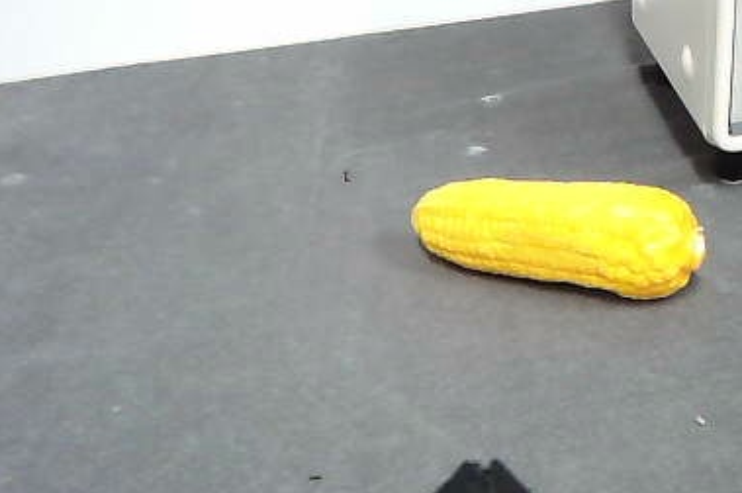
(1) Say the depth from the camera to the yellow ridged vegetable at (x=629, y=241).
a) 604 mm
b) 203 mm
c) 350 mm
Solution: c) 350 mm
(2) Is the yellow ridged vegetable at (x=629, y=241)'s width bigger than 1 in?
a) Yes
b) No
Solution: a) Yes
